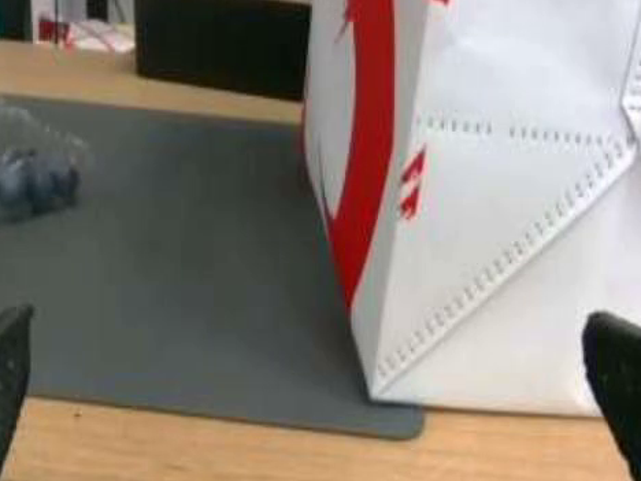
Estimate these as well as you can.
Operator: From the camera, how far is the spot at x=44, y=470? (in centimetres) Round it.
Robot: About 24 centimetres.
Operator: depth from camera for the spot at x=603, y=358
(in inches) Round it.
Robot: About 5 inches.
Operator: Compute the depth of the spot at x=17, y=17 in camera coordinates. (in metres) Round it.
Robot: About 0.97 metres.
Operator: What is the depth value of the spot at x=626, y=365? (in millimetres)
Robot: About 112 millimetres.
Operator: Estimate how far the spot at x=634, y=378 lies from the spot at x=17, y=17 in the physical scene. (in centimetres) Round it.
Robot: About 103 centimetres.
